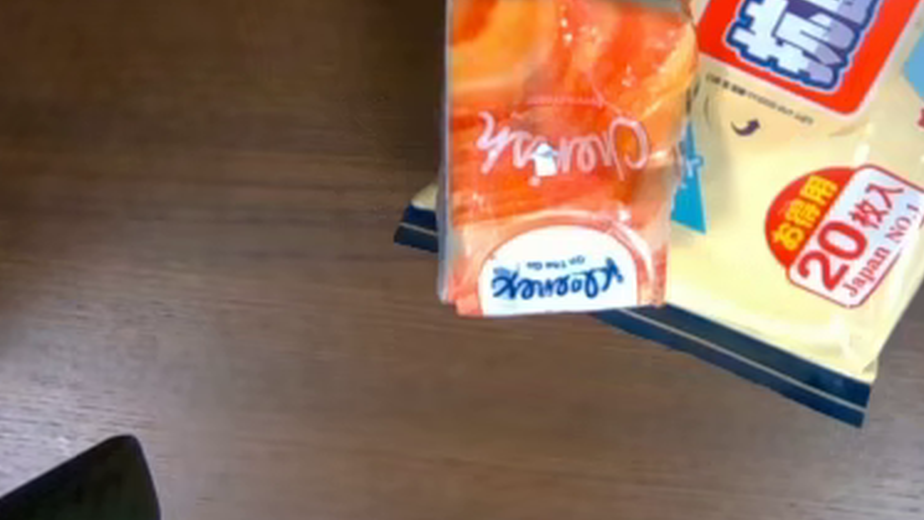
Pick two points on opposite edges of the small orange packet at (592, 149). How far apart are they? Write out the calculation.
True size ~ 5.2 cm
Edge pixels: (443, 142), (678, 153)
Size in the image = sqrt((678 - 443)**2 + (153 - 142)**2) = 235 px
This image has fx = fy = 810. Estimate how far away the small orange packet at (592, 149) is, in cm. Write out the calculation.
Depth = focal length * true size / size in the image = 810 * 5.2 / 235 = 17.9 cm
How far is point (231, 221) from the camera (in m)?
0.232
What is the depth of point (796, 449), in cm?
24.3
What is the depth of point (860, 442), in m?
0.241
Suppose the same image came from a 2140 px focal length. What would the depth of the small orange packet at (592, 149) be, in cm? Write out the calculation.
Depth = focal length * true size / size in the image = 2140 * 5.2 / 235 = 47.4 cm
